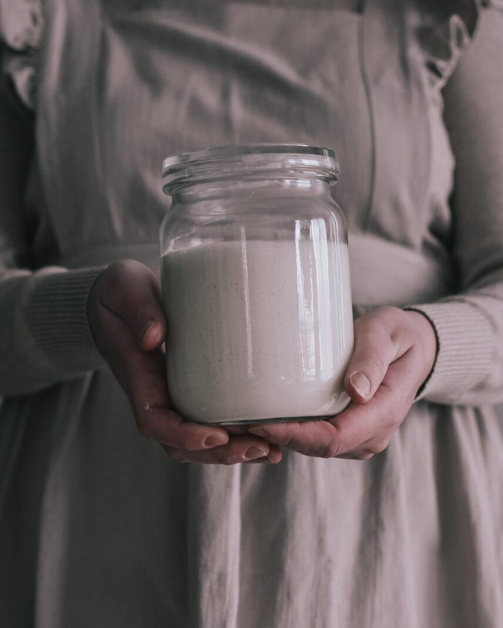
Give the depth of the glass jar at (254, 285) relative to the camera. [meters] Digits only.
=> 0.531
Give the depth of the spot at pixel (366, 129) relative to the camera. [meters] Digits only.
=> 0.711
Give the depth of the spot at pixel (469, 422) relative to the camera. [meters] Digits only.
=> 0.714
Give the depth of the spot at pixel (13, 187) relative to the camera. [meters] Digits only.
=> 0.785
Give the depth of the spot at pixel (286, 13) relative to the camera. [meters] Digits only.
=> 0.751
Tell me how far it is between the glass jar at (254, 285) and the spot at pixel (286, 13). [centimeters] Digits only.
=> 29.9
